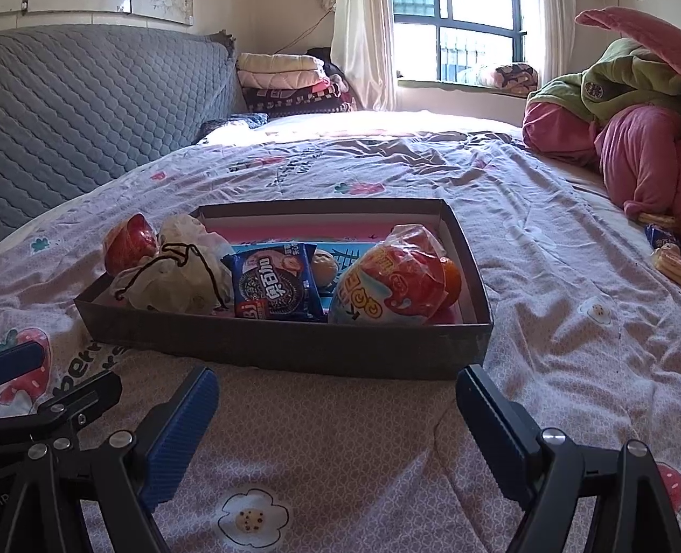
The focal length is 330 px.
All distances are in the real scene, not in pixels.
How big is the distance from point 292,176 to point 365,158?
0.579 ft

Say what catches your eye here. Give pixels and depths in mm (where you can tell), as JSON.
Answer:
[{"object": "grey quilted headboard", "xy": [47, 117]}, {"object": "round egg-shaped pack", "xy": [394, 281], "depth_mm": 159}, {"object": "blue cookie packet", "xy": [276, 281], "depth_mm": 203}, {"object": "shallow dark cardboard box", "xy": [289, 343], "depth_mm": 177}, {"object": "red wrapped ball", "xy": [130, 241], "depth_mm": 223}, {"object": "white drawstring bag", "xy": [176, 273], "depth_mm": 190}]

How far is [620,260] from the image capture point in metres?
0.254

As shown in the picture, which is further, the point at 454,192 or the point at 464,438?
the point at 454,192

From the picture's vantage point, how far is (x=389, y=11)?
1.965 m

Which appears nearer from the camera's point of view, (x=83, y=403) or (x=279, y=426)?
(x=83, y=403)

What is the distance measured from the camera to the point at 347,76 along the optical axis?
2243 millimetres

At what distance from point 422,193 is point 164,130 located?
103.3 centimetres

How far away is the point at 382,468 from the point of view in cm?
13.0

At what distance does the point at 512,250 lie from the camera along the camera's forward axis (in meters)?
0.301

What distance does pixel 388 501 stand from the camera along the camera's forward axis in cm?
11.6

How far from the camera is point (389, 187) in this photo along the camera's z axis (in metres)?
0.497

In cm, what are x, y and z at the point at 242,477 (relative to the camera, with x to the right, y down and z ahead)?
(-4.6, 9.3, 12.8)

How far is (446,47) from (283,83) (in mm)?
2184

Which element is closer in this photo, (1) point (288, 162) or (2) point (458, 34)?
(1) point (288, 162)

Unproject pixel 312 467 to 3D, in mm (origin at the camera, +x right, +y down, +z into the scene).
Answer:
(-13, 87, 133)

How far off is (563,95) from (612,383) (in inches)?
36.81

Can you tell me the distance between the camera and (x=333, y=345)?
17.2cm
